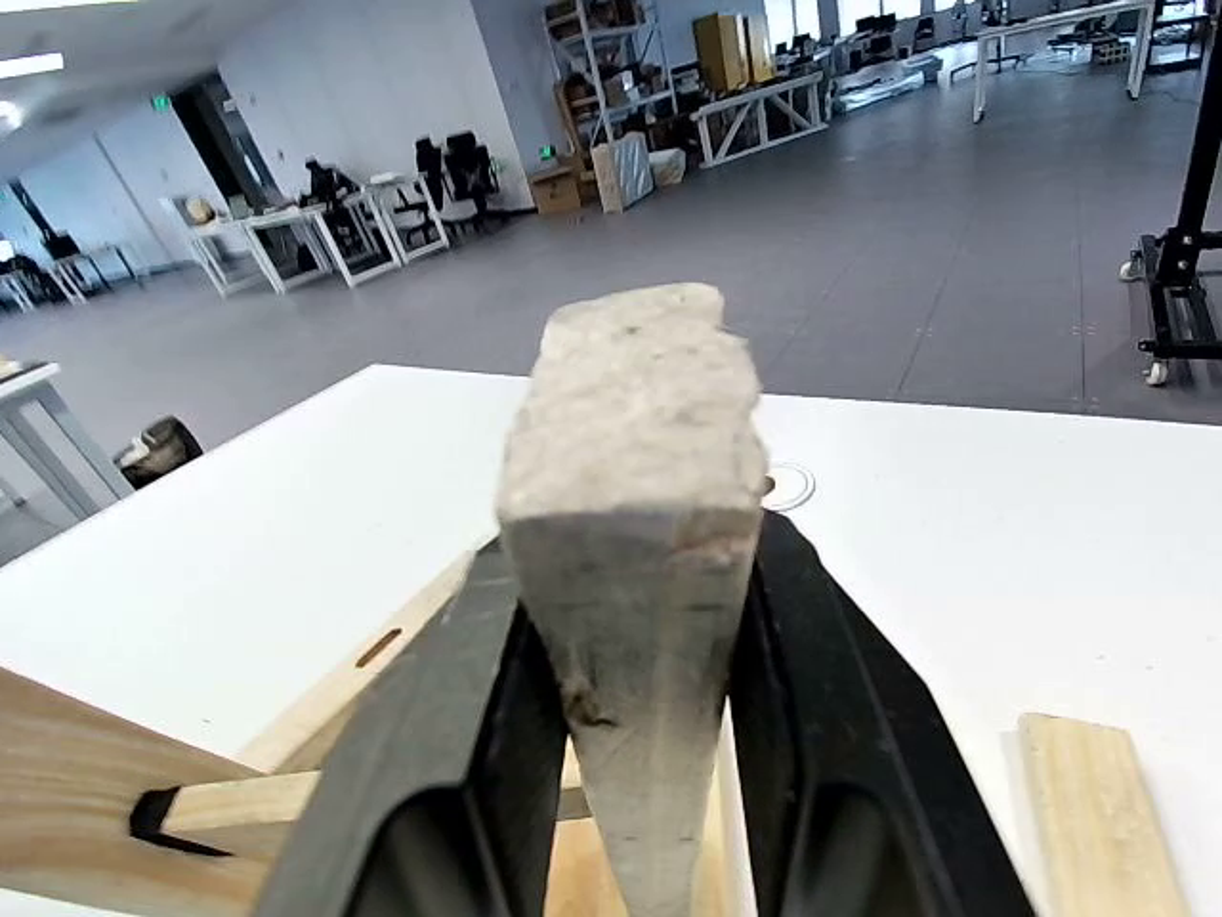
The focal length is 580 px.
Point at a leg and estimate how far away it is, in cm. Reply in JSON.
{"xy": [638, 497], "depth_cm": 5.7}
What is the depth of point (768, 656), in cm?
6.2
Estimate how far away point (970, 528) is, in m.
0.307
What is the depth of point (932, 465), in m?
0.350
